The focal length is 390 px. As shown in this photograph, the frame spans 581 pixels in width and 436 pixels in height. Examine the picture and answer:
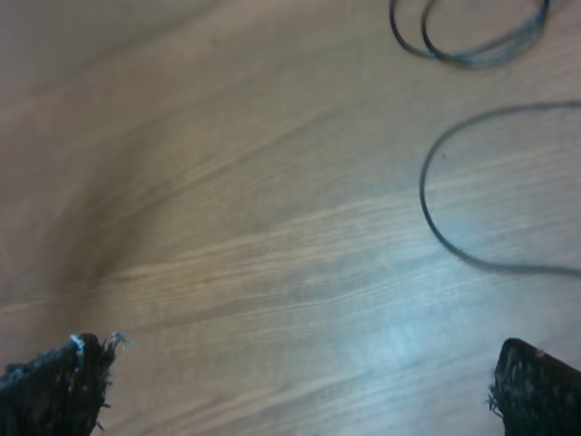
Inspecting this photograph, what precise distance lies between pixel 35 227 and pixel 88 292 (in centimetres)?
16.2

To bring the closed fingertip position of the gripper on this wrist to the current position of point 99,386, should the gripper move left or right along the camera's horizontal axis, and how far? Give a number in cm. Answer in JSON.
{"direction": "left", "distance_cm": 4.8}

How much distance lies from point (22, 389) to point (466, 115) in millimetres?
417

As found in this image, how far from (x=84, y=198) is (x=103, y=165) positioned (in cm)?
5.4

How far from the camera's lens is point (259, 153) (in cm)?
47.7

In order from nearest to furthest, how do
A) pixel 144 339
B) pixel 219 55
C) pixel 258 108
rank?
pixel 144 339 → pixel 258 108 → pixel 219 55

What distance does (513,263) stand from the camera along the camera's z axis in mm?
337

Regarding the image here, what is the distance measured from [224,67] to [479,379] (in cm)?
48.0

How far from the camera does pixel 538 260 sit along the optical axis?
330 millimetres

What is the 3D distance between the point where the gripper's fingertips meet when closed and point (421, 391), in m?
0.289

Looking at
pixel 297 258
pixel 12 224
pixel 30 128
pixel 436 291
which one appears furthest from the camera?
pixel 30 128

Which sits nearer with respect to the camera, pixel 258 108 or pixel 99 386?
pixel 99 386

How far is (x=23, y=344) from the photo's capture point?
0.530 m

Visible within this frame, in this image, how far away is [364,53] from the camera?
0.463 meters

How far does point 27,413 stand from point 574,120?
1.440 ft

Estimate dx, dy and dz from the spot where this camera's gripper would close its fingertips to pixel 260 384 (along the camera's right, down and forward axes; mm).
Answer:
(-33, 131, 297)

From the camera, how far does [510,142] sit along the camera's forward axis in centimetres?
36.9

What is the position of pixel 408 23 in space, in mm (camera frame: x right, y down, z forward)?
(139, -229, 452)

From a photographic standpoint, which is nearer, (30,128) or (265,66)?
(265,66)

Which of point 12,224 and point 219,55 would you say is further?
point 12,224

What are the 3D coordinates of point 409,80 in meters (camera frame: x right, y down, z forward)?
(0.133, -0.153, 0.430)

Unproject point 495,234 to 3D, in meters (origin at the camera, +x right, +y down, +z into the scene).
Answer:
(0.188, 0.015, 0.350)

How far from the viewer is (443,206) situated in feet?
1.231

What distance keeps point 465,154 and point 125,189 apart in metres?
0.432

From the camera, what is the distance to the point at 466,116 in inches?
15.47

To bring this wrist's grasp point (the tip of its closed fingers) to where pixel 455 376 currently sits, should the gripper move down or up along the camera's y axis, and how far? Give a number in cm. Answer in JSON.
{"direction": "down", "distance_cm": 10.1}

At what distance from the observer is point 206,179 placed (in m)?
0.496
